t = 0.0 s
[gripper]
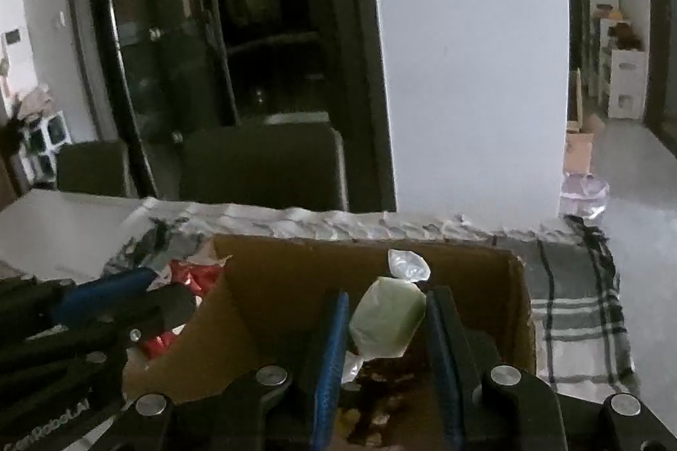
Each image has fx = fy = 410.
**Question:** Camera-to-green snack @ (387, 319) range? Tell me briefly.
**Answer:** That's 11.4 cm.

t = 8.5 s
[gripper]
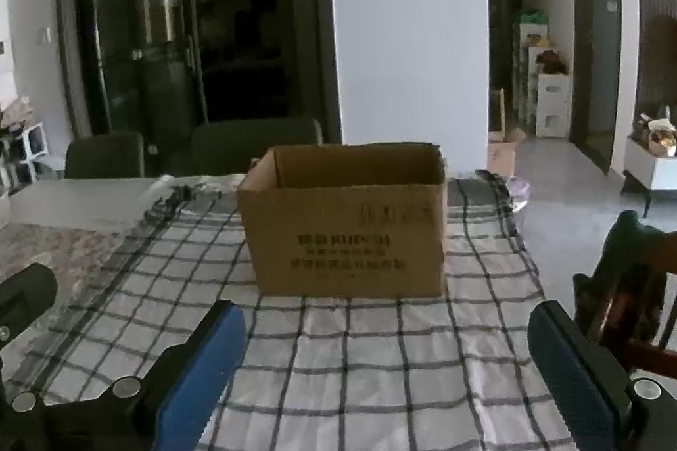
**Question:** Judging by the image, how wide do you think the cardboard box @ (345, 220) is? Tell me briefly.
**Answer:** roughly 22.8 cm

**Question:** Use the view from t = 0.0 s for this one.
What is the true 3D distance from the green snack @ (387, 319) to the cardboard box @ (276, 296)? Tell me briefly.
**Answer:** Best guess: 22.1 cm.

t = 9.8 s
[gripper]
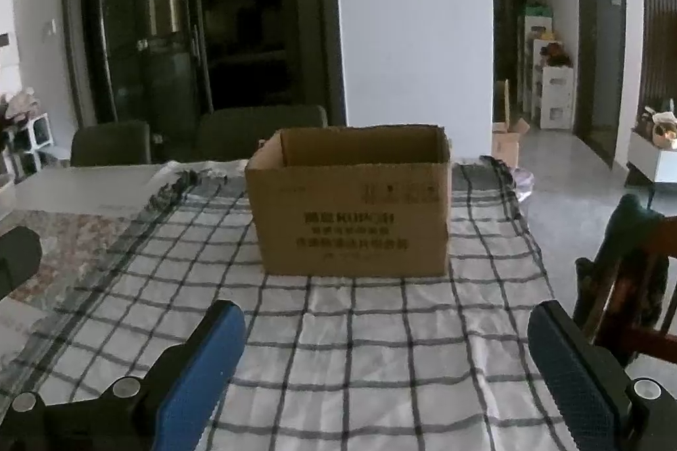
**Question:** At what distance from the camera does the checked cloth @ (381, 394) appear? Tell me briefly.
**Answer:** About 32.8 cm from the camera.

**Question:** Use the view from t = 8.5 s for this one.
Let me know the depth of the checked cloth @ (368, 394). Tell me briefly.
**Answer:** Somewhere near 34.6 cm.

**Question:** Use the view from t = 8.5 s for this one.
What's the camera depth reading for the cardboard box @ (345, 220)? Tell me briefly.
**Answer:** I'd estimate 43.5 cm.

